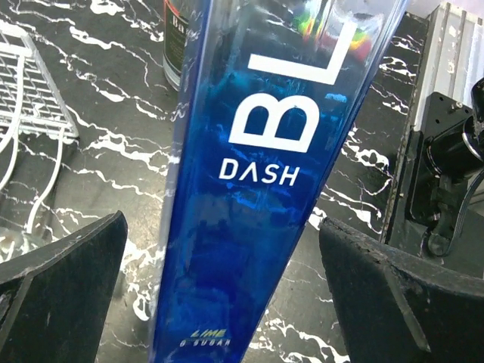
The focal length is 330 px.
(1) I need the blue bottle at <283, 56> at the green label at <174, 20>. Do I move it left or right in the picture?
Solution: Left
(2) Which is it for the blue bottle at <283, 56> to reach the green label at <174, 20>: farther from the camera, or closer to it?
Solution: Farther
